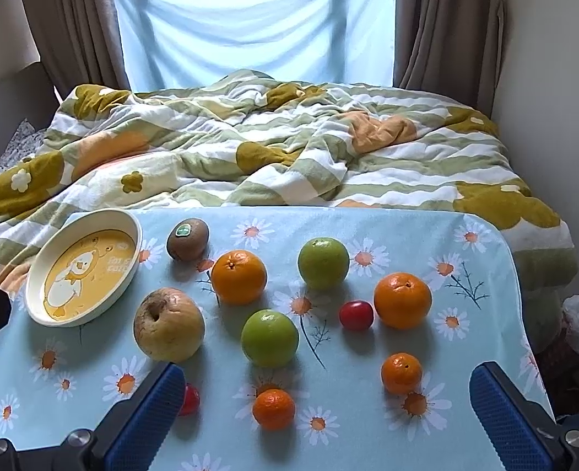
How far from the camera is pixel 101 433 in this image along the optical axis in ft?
0.22

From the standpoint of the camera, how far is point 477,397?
3.64 inches

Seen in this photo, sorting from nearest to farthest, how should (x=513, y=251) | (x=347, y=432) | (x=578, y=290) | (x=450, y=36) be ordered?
(x=347, y=432), (x=513, y=251), (x=578, y=290), (x=450, y=36)

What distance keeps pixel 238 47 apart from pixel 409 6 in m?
0.79

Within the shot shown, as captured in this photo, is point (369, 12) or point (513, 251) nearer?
point (513, 251)

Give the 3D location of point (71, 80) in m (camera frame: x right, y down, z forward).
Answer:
(-1.109, -0.799, 1.314)

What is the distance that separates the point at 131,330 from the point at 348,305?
0.809 feet

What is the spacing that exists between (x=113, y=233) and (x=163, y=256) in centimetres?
10.9

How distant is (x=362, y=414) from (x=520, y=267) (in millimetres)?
431

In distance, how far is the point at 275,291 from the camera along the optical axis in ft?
1.22

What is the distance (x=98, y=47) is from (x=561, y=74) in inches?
71.87

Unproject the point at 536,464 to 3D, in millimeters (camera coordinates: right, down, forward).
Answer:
(60, 56, 52)

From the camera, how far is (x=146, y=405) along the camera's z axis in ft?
0.27

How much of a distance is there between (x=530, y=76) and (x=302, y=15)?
0.99 metres

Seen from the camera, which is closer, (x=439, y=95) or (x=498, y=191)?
(x=498, y=191)

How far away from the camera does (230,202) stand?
0.66 meters

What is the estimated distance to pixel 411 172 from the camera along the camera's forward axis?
826 mm

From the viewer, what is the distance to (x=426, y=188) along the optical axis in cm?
74.2

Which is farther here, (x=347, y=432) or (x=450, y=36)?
(x=450, y=36)

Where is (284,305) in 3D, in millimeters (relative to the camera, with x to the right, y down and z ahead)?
(-6, 75, 358)

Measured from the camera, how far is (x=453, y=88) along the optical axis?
128.2 centimetres

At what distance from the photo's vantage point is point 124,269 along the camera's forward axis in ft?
1.33

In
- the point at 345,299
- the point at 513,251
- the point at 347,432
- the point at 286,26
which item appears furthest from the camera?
the point at 286,26
